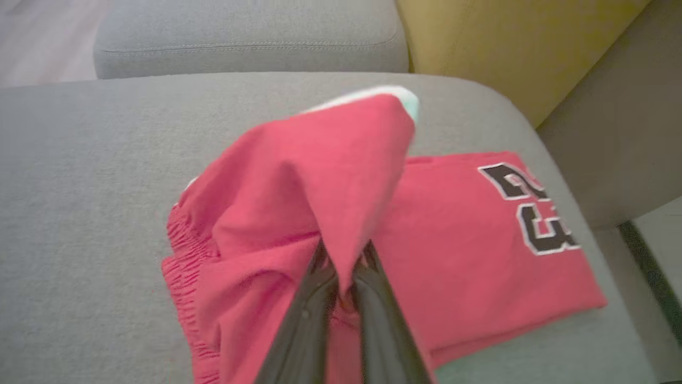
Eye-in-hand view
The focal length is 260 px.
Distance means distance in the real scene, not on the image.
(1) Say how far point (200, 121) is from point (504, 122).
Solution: About 36.6 cm.
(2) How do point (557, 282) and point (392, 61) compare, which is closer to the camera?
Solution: point (557, 282)
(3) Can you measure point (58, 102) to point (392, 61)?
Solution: 47.7 cm or so.
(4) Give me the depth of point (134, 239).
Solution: 20.2 cm from the camera.
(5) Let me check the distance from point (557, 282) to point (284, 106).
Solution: Around 30.8 cm, point to point.
